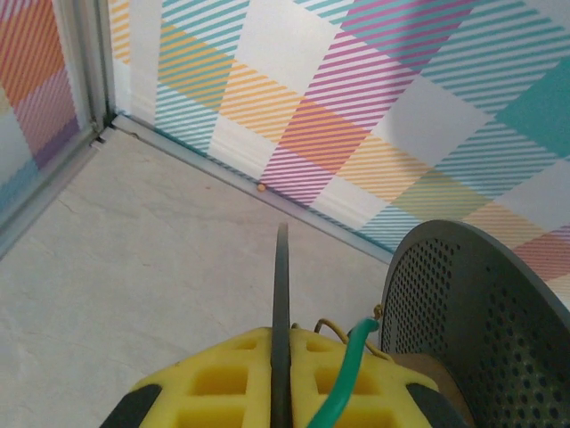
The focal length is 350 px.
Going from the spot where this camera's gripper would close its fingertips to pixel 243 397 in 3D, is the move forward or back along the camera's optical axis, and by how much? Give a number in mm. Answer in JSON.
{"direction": "back", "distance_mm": 33}

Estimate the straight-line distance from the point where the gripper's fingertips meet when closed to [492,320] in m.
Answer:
0.07

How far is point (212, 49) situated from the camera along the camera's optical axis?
38.5cm

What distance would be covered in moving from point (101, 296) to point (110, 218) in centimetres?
9.6

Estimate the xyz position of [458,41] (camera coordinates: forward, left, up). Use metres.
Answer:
(0.300, -0.155, 0.151)

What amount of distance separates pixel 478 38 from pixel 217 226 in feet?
1.14

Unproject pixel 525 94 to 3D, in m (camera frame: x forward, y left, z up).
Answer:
(0.317, -0.225, 0.111)

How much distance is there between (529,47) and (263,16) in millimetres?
235

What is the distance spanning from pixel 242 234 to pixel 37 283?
0.24 metres

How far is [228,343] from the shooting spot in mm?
80

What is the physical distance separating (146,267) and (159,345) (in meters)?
0.09

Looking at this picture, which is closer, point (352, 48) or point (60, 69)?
point (352, 48)

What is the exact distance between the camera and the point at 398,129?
39.0 centimetres

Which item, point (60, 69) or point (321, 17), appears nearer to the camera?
point (321, 17)

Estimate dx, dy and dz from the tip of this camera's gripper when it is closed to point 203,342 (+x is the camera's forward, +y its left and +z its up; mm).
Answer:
(304, 88, -110)

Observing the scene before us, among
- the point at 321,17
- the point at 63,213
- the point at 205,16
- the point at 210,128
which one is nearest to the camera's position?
the point at 321,17

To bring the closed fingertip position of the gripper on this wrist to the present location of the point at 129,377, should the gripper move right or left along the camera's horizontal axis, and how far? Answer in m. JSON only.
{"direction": "left", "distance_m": 0.156}

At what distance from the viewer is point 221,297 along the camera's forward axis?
0.43 meters

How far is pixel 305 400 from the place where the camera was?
5.8 centimetres

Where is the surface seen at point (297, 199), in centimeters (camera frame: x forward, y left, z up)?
(54.1, -2.8, 2.4)

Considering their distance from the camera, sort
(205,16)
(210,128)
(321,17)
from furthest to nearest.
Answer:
(210,128), (205,16), (321,17)

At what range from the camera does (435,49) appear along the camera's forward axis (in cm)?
31.1

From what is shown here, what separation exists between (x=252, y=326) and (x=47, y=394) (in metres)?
0.21

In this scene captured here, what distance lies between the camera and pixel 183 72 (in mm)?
424

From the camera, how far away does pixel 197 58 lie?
401 mm

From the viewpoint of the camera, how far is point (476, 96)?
1.091 ft

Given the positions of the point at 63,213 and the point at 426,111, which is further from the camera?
the point at 63,213
